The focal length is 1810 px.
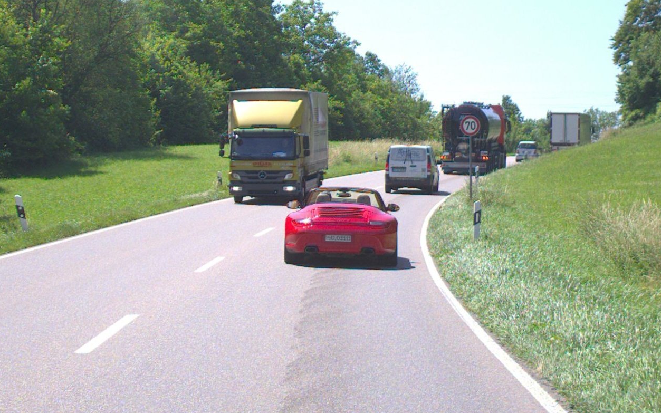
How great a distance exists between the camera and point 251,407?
39.5ft

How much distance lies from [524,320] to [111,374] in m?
5.43

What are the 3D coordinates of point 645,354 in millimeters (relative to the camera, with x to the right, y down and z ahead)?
(2423, 1128, 13901)

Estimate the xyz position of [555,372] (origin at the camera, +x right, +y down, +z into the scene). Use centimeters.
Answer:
(177, 129, 1421)

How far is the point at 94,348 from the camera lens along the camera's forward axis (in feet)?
51.7

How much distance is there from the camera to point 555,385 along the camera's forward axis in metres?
13.6

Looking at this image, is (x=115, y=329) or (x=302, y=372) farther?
(x=115, y=329)

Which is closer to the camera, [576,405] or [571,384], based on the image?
[576,405]

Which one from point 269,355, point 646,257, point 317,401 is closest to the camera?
point 317,401

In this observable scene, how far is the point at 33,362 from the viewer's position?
14620 millimetres

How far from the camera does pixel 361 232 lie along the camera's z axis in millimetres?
27877

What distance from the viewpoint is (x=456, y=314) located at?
66.7ft

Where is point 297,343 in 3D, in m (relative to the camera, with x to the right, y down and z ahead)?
(-0.30, 1.25, 16.63)

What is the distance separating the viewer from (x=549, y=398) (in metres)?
12.8

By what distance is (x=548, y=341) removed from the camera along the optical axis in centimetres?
1606

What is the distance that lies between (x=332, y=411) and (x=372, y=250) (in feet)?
52.8

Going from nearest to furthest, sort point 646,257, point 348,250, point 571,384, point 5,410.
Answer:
point 5,410 → point 571,384 → point 348,250 → point 646,257

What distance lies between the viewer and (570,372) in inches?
540

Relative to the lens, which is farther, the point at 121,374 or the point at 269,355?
the point at 269,355

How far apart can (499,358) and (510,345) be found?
1126mm

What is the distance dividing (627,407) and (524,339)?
16.9 feet

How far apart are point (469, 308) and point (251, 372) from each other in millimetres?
7495

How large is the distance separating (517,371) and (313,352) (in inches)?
79.2
